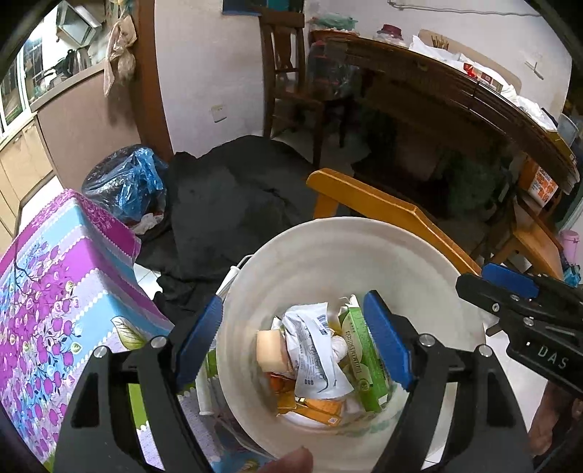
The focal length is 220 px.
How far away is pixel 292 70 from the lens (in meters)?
1.120

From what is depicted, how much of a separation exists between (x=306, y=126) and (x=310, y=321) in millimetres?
1513

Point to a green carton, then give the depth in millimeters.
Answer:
(364, 360), 260 millimeters

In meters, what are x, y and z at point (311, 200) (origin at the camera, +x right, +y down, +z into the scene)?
(0.068, -0.151, 0.827)

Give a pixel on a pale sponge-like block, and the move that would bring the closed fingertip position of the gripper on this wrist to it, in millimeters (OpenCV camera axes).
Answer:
(270, 349), offset (-27, 96, 113)

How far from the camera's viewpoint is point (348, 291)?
31.1 cm

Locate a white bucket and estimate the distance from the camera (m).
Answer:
[328,227], 0.224 m

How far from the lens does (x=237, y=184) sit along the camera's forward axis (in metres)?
0.779

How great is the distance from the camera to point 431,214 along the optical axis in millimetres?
818

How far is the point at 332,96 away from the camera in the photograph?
111.3 centimetres

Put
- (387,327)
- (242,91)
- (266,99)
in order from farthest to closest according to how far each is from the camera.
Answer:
(266,99)
(242,91)
(387,327)

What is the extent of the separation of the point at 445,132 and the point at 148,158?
39.06 inches

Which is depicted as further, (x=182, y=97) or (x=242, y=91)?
(x=242, y=91)

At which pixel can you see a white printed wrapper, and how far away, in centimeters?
(317, 349), 24.7 centimeters

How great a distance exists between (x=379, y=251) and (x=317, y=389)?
0.182m

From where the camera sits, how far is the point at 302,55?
3.551 ft

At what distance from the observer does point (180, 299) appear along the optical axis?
25.99 inches

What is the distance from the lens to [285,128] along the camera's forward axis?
1.501 metres

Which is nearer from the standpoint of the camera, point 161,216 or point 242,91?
point 161,216

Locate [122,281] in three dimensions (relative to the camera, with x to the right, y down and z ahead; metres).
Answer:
(-0.283, 0.068, 0.286)

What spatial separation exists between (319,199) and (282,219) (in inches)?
18.10
